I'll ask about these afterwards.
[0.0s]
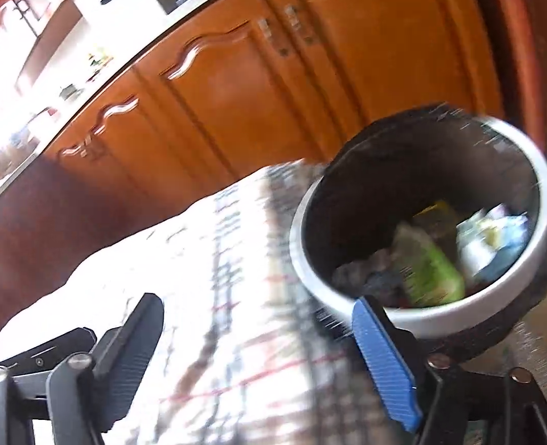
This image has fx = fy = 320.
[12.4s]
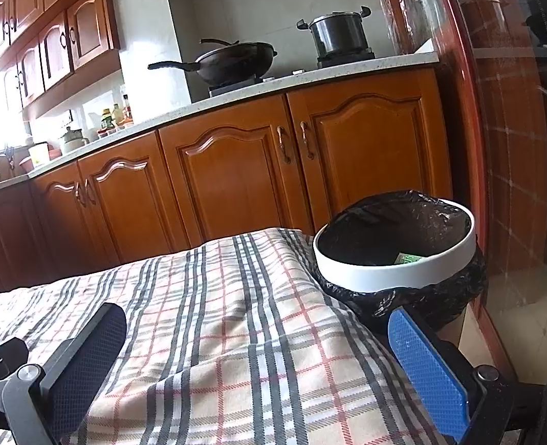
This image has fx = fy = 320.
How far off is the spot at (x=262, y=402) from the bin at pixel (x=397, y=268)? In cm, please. about 16.9 cm
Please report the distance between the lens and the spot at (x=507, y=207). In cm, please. about 55.6 cm
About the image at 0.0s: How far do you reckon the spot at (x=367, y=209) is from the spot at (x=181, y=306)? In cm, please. about 19.5 cm
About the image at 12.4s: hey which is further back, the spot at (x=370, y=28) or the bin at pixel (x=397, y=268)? the spot at (x=370, y=28)
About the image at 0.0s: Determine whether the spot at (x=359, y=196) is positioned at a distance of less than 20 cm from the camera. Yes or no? no
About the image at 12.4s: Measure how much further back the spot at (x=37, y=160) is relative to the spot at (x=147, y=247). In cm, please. about 23.1 cm
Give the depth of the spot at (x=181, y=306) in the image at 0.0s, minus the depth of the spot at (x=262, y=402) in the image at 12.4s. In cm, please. 9.8 cm
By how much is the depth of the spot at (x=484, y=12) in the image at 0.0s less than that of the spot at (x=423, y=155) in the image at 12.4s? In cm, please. 34.4 cm
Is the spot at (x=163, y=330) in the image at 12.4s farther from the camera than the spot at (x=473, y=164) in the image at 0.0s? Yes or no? yes
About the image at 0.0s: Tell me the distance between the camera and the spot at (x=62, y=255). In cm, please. about 126.0 cm
